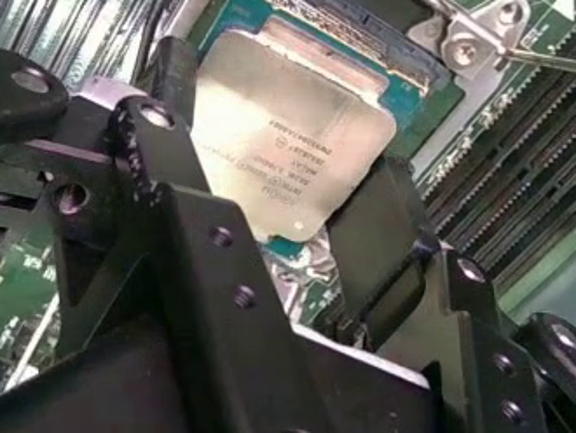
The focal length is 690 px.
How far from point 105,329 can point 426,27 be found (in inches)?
4.21

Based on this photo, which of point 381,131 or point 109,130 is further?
point 381,131

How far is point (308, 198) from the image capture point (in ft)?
0.506

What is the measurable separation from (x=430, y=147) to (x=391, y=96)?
0.127ft

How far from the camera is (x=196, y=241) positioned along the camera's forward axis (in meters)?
0.083

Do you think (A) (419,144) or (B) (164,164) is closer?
(B) (164,164)

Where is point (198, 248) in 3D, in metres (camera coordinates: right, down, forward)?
(-0.011, 0.004, 0.083)

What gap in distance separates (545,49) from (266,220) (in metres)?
0.080

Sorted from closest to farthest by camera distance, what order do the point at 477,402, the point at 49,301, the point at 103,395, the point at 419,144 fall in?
the point at 103,395, the point at 477,402, the point at 419,144, the point at 49,301

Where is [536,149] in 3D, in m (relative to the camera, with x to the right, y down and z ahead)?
(0.063, -0.017, 0.182)

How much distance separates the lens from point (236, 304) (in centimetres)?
7.8

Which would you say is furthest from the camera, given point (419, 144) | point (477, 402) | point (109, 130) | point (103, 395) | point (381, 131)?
point (419, 144)

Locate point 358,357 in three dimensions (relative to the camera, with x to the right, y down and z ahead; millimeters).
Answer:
(9, 19, 94)

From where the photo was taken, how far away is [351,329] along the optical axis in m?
0.136

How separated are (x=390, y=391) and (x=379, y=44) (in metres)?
0.088

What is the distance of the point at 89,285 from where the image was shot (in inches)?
4.07

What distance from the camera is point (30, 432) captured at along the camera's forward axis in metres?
0.060

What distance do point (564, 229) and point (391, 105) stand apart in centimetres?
7.8

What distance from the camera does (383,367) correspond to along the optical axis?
0.096 m

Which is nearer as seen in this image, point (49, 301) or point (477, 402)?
point (477, 402)

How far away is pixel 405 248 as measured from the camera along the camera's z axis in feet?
0.435

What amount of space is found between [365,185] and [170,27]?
6.0 centimetres

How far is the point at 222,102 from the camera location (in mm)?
139
